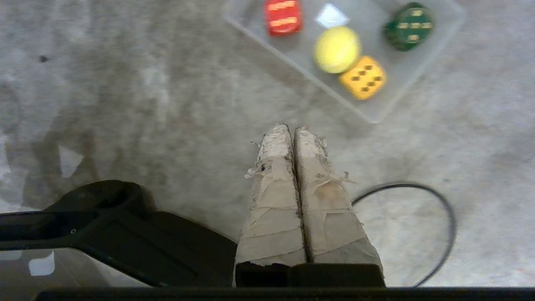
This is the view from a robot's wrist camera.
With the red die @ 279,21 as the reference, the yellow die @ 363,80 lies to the right in the picture.
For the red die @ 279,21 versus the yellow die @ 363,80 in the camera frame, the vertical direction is up.
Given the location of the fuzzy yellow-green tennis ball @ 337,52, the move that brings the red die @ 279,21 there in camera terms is 79 mm right, 45 mm down and 5 mm back.
